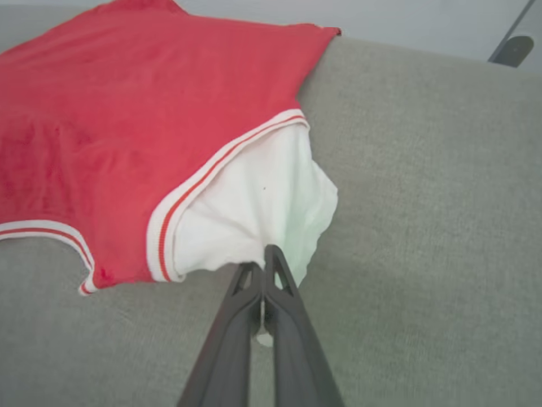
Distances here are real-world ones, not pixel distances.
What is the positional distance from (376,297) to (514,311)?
95 millimetres

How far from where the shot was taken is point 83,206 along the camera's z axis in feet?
0.677

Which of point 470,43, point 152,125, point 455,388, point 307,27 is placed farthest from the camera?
point 470,43

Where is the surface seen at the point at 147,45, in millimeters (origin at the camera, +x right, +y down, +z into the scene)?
(-129, -165, 295)

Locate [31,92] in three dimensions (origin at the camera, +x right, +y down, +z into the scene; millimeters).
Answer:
(-238, -111, 268)

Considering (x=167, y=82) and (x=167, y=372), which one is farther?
(x=167, y=82)

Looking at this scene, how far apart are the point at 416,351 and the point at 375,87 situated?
9.19 inches

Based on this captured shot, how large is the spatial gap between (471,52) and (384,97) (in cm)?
33.2

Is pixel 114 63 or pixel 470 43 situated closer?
pixel 114 63

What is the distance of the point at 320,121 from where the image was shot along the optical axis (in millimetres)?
260

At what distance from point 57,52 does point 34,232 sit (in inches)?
8.38

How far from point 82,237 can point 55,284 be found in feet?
0.151

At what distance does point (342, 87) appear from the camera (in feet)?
0.923

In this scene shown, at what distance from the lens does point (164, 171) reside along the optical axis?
0.204 meters

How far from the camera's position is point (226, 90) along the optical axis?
10.00 inches

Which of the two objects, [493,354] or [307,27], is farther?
[307,27]

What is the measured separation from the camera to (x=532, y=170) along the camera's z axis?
0.237 m

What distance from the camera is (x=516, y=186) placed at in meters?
0.230

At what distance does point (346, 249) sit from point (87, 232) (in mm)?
195

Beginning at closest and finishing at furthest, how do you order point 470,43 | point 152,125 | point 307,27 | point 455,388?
1. point 455,388
2. point 152,125
3. point 307,27
4. point 470,43

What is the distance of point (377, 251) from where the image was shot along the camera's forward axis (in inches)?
8.15

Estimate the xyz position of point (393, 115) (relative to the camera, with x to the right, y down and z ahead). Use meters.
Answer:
(0.112, -0.081, 0.263)

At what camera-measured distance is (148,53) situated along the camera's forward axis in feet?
0.948
